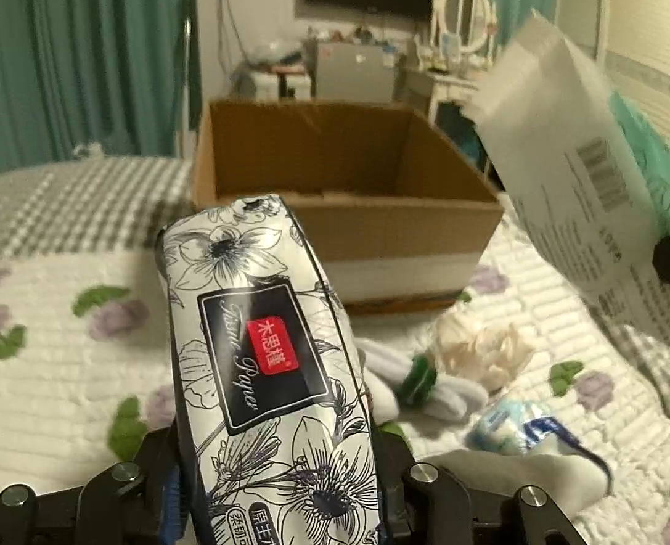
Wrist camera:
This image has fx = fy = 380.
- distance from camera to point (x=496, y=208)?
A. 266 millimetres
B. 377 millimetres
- A
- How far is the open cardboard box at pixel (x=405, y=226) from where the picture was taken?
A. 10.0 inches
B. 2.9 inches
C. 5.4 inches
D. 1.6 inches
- A
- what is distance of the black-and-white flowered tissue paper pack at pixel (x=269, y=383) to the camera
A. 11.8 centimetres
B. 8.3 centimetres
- B
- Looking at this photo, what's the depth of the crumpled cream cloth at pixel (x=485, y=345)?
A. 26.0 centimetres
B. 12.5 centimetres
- A
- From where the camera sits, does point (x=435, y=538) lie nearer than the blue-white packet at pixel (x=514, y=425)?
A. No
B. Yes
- B
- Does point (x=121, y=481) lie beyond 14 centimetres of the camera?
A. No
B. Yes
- A
